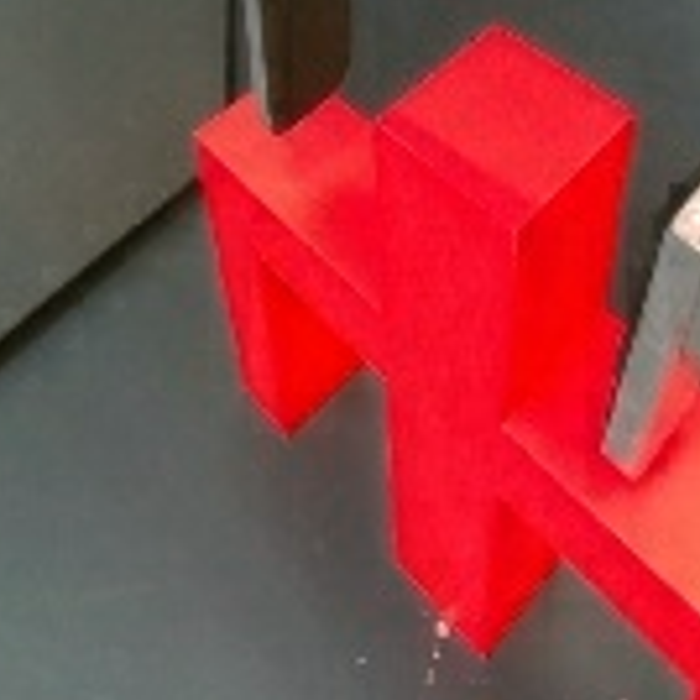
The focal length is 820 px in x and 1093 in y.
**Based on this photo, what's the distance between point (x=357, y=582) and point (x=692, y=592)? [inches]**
A string stretched from point (x=357, y=582) to point (x=692, y=592) would measure 3.9 inches.

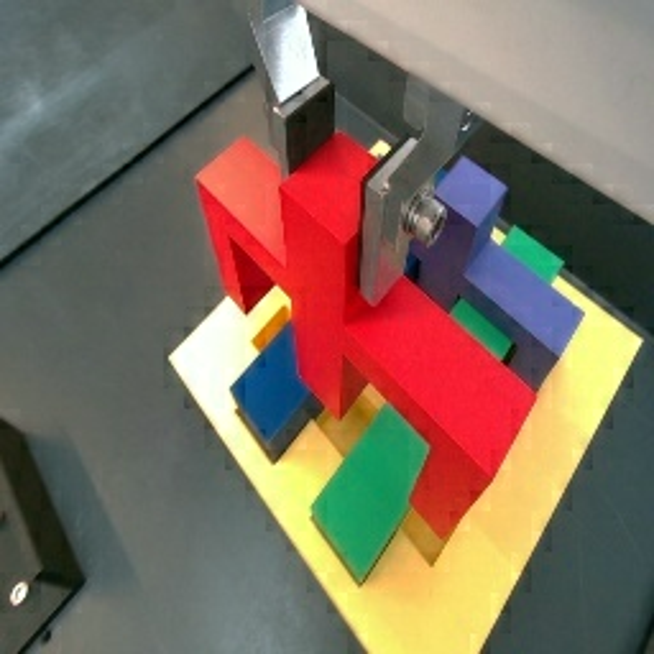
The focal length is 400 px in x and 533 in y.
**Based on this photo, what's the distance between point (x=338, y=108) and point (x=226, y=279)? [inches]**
A string stretched from point (x=338, y=108) to point (x=226, y=279) would measure 11.1 inches.

